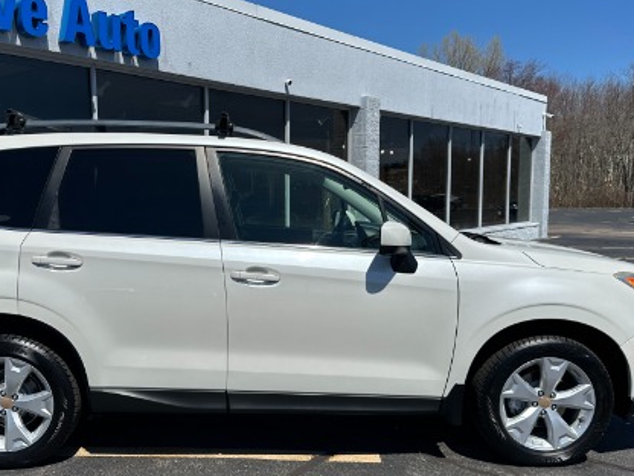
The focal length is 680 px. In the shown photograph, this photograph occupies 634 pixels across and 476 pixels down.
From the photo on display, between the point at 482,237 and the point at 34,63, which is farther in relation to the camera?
the point at 34,63

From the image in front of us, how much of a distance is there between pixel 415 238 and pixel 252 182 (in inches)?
38.0

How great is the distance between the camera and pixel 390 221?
12.3ft

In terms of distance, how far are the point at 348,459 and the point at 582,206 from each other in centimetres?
4705

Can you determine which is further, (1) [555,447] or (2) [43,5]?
(2) [43,5]

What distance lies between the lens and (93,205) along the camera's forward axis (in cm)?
374

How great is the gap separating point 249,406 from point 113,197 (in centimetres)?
139

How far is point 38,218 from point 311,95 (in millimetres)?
8257

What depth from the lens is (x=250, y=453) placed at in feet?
13.3

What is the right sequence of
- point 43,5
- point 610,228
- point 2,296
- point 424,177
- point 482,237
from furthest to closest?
point 610,228
point 424,177
point 43,5
point 482,237
point 2,296

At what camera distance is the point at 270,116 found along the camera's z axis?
36.4 feet

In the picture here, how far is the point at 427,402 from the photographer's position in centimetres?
380

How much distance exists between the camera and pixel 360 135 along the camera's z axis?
41.5 feet

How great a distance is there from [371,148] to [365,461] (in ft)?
30.3

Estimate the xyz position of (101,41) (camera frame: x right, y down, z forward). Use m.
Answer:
(-2.51, -2.28, 7.88)

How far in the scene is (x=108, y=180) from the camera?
3.78 m

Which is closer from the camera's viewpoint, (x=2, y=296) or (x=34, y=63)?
(x=2, y=296)

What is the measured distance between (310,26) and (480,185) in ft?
25.4

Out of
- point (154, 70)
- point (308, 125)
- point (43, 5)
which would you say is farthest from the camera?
point (308, 125)

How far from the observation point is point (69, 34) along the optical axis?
24.6 ft

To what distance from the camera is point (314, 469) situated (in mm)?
3866

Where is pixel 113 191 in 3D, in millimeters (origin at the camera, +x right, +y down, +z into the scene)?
(-1140, -262, 3769)

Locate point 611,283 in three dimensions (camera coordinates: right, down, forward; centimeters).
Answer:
(162, 25, 389)
